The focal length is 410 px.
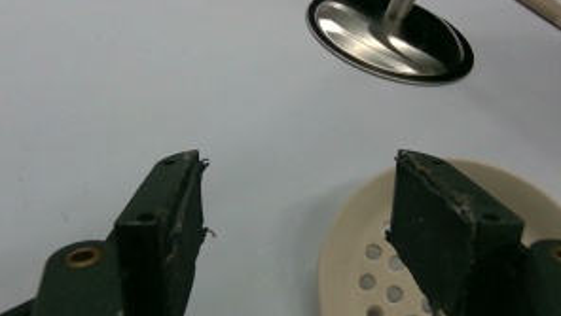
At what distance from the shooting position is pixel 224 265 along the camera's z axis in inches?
7.12

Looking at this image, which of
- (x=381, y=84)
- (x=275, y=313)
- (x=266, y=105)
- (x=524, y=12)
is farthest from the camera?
(x=524, y=12)

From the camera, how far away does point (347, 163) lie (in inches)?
9.51

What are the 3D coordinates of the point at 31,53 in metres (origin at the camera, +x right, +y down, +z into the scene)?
(-0.156, -0.065, 0.249)

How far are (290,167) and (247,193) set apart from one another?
32 millimetres

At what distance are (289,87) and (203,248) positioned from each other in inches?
5.35

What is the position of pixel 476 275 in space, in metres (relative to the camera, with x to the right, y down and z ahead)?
(0.034, 0.020, 0.072)

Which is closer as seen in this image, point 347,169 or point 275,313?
point 275,313

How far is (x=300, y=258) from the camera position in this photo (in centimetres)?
19.2

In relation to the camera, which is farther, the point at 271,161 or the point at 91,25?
the point at 91,25

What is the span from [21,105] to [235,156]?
0.397ft

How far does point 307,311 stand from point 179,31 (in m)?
0.22

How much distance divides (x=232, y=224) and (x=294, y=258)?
0.03m

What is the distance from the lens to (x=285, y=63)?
11.75 inches

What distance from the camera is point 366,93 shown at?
0.960ft

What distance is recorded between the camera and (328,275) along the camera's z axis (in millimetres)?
168

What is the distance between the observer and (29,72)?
237 millimetres

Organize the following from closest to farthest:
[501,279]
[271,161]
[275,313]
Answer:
[501,279] < [275,313] < [271,161]

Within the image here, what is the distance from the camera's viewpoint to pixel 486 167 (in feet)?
0.58

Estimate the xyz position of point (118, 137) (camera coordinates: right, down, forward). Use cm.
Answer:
(-8.7, -1.1, 21.8)

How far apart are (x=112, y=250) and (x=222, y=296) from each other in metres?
0.11

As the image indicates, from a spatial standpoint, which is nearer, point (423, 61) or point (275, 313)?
point (275, 313)

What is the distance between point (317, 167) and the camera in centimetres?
23.4
